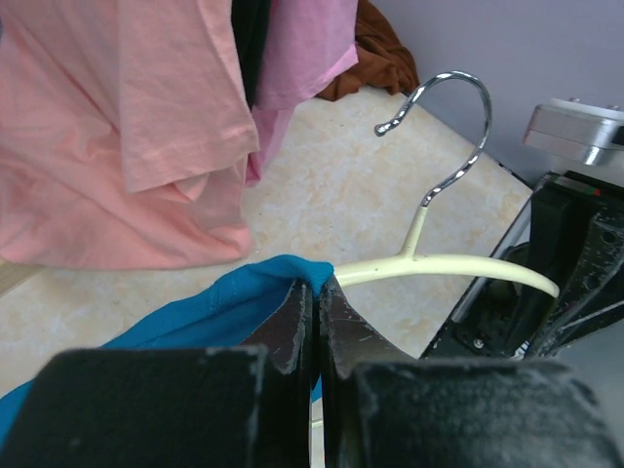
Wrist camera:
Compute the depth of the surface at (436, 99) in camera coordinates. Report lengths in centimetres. 76.5
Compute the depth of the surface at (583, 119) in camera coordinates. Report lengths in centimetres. 18.8
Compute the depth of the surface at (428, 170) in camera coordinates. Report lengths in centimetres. 68.3
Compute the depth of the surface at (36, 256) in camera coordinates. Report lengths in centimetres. 44.7
